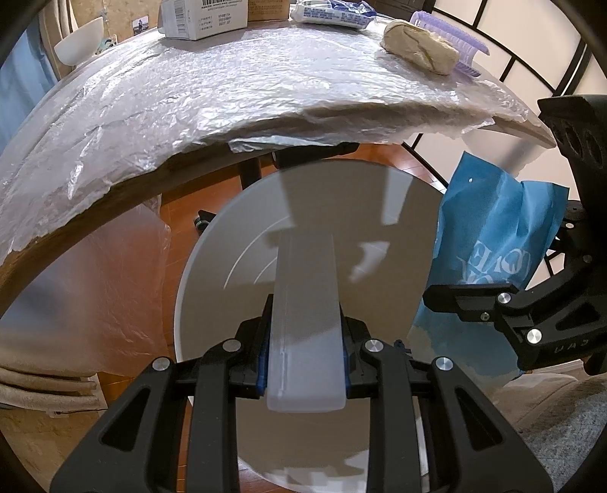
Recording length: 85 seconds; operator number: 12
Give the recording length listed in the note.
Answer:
85 seconds
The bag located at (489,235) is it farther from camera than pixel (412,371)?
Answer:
Yes.
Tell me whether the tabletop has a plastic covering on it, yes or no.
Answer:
Yes, the tabletop is covered with crinkled plastic.
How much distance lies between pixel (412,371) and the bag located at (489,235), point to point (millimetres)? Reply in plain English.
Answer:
Approximately 104 millimeters.
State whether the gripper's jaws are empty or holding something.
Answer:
Holding something
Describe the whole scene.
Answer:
A black two-fingered gripper holds a translucent white plastic object above a large round white container on a reddish-brown floor. Behind it is a curved table covered in crinkled clear plastic, with a white box and some small packages on top. A blue bag with white lettering is at the right, near another black mechanical part.
